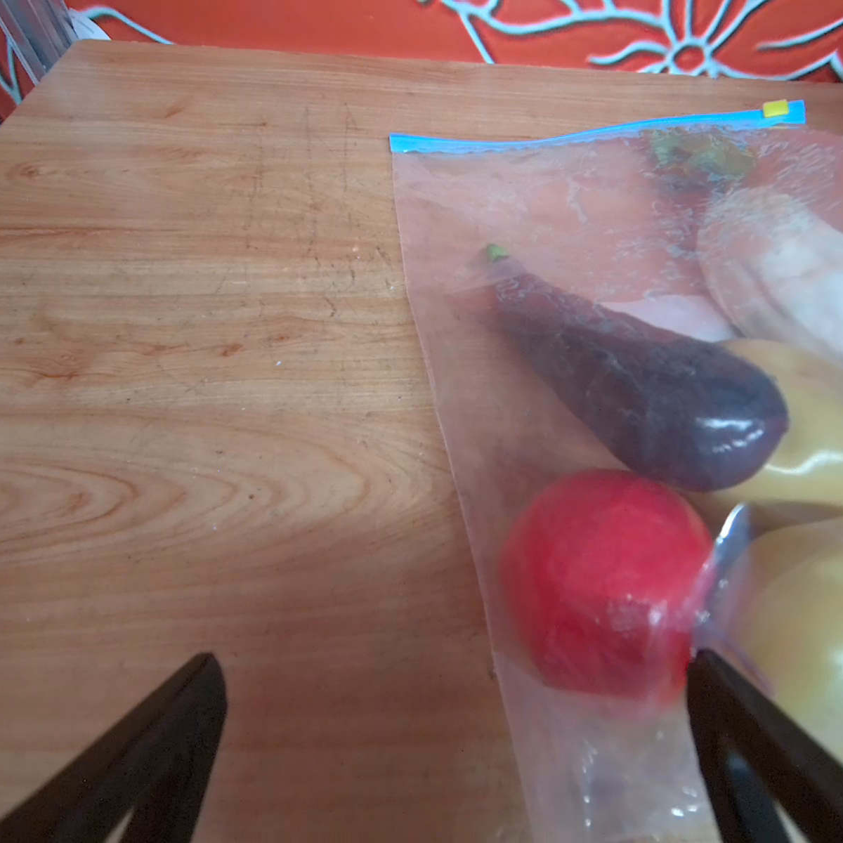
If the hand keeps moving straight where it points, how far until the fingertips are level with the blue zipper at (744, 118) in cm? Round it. 33 centimetres
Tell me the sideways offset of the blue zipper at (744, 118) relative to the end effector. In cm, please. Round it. Right 22 centimetres
